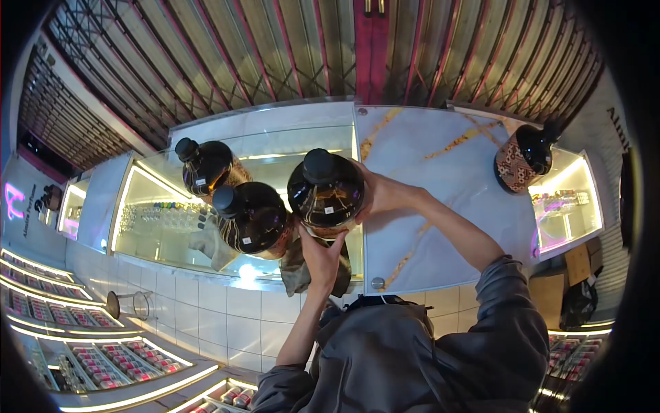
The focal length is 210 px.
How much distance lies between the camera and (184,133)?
1.020m

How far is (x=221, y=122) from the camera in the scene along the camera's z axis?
97.6 cm

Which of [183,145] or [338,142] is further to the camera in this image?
[338,142]

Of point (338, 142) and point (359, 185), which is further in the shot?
point (338, 142)

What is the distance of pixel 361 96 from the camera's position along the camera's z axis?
106.7cm

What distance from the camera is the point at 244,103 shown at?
1218 mm

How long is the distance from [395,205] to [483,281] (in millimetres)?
234

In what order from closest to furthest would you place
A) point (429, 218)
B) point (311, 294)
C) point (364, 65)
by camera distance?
point (429, 218) < point (311, 294) < point (364, 65)

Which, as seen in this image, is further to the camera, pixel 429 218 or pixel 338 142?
pixel 338 142

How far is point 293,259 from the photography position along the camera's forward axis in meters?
0.503

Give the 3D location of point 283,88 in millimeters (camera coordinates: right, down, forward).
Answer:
(-169, -671, 1132)

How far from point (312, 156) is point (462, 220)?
1.000 feet

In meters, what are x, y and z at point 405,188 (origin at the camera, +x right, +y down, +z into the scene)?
(0.180, -0.024, 0.380)

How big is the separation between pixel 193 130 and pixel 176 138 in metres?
0.151

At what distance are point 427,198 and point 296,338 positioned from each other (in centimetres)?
40.3

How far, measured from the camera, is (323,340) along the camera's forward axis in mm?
444

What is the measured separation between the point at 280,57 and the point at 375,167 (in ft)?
2.846

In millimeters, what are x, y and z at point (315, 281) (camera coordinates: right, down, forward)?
(8, 163, 411)

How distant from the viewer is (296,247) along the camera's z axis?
48.9 centimetres

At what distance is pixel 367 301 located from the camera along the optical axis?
52.5 cm

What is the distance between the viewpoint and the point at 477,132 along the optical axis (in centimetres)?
50.2

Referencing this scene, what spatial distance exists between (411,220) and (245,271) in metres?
2.021

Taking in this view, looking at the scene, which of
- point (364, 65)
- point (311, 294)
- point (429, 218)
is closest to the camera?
point (429, 218)
